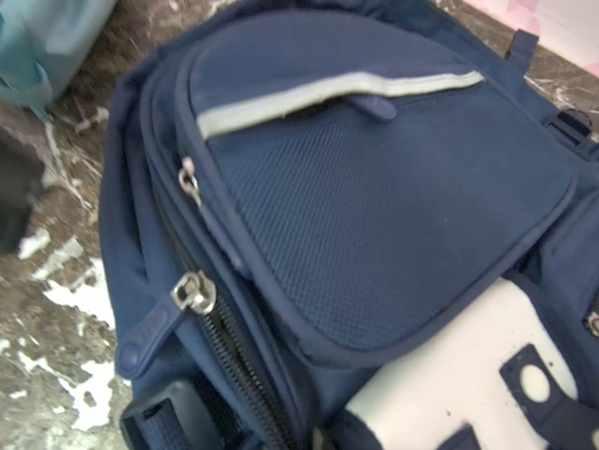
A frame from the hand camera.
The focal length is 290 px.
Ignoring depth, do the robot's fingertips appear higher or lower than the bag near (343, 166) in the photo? lower
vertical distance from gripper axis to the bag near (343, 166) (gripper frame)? 66 mm up
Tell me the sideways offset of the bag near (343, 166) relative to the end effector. 22 mm right
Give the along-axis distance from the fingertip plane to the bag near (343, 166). 59 mm
